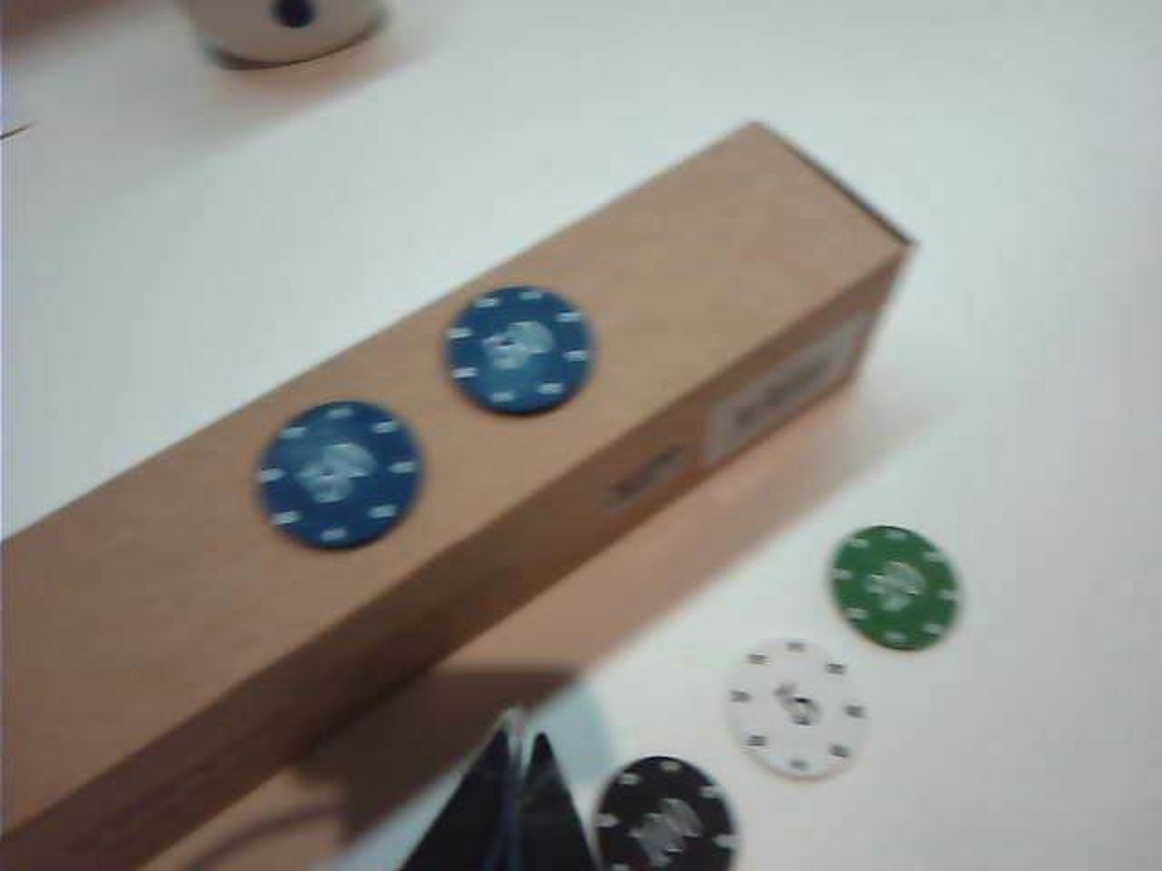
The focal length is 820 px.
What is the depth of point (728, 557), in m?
0.260
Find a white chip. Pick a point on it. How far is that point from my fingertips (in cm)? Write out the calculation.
Where the fingertips would meet: pixel (515, 767), depth ≈ 9.5 cm
White chip: pixel (794, 704), depth ≈ 23.9 cm
Ahead = object depth − fingertip depth = 23.9 − 9.5 = 14.4 cm
Right of the fingertips ≈ 6.7 cm
Down from the fingertips ≈ 4.0 cm
Distance = √(ahead² + right² + down²) = √(14.4² + 6.7² + 4.0²) = 16.4 cm
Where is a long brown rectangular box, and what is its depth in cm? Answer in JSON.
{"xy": [710, 238], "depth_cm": 23.3}
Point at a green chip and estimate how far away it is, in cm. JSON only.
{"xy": [894, 583], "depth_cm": 25.5}
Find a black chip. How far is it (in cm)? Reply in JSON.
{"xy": [669, 812], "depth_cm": 22.7}
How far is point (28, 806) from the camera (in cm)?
16.8
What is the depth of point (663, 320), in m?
0.220
